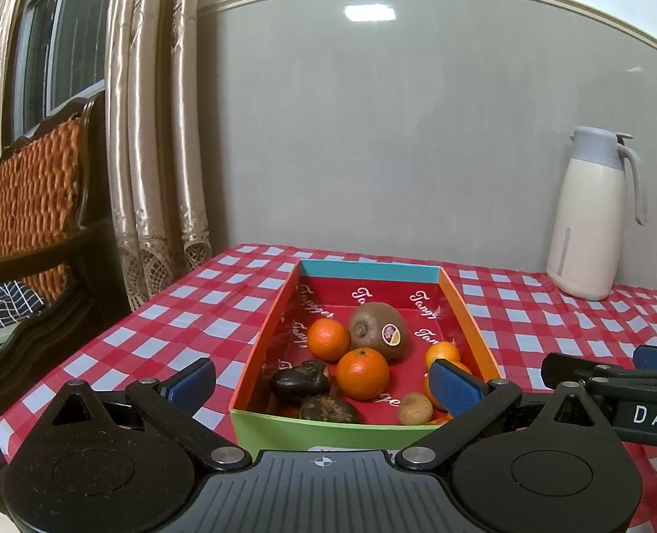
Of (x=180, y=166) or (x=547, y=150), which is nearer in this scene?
(x=547, y=150)

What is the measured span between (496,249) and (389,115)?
302 millimetres

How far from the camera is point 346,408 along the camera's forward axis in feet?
0.656

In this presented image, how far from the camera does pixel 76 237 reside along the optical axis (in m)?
0.512

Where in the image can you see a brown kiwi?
(378, 333)

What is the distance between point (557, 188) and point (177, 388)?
613 millimetres

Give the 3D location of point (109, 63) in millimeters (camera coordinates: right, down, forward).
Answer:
(-461, -443, 474)

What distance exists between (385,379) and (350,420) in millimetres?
50

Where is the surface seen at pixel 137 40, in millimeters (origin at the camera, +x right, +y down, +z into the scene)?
(-352, -430, 419)

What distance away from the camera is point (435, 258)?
57.1 cm

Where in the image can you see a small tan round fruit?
(415, 410)

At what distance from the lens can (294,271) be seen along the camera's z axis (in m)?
0.337

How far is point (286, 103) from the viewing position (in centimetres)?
55.3

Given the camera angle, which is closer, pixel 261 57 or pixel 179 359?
pixel 179 359

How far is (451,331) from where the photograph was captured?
0.293 meters

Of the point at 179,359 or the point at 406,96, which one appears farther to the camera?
the point at 406,96

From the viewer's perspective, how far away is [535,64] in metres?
0.399

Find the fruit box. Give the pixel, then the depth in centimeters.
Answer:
(280, 426), 15.0 centimeters

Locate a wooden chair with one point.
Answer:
(32,209)

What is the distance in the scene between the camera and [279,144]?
58.3 cm

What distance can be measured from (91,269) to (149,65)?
442 millimetres
